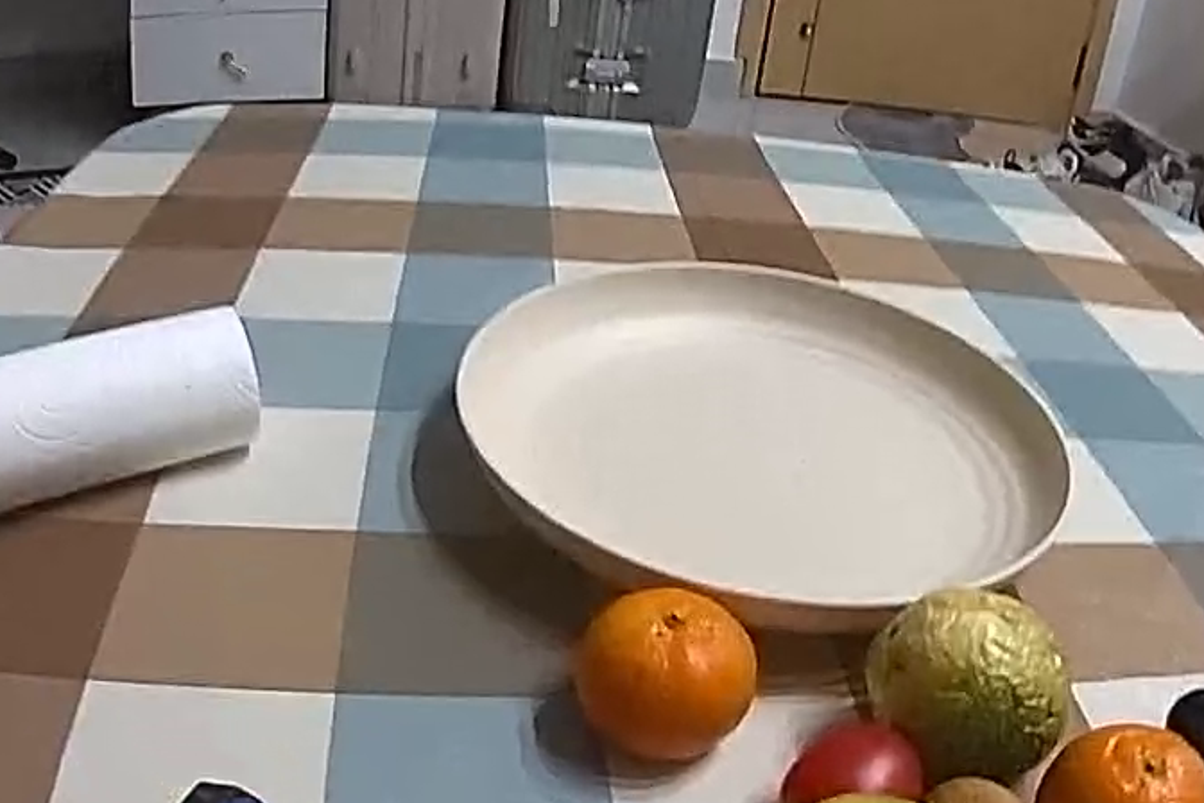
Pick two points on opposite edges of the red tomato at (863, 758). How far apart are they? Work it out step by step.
True span ≈ 3.0 cm
Edge pixels: (786, 770), (917, 751)
Span in the image = √((917 − 786)² + (770 − 751)²) = 132 px
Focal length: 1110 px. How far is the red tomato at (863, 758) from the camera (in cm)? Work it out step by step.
Depth = focal length × true span ÷ span in the image = 1110 × 3.0 ÷ 132 = 25.2 cm
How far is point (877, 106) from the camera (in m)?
2.490
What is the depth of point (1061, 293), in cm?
54.3
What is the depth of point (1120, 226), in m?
0.658
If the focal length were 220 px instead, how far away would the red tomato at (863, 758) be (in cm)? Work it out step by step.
Depth = focal length × true span ÷ span in the image = 220 × 3.0 ÷ 132 = 5.0 cm
